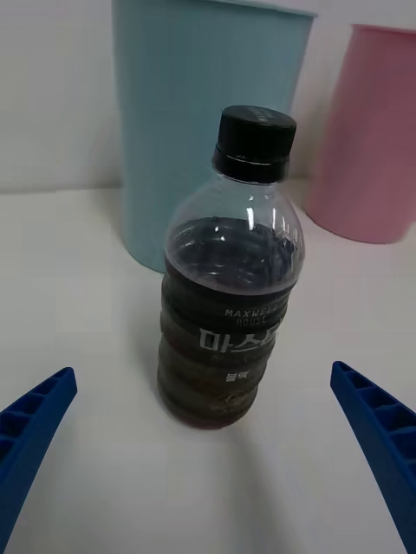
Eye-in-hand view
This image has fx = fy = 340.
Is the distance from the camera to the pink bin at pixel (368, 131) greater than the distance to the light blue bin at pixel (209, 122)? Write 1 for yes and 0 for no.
1
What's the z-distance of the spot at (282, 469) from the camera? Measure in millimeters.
It's 191 mm away.
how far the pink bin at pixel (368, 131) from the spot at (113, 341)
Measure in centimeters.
That's roughly 34.8 cm.
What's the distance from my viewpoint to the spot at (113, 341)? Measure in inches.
10.2 in.
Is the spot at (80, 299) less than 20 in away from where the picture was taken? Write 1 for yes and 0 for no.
1
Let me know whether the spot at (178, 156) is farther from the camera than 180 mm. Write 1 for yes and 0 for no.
1
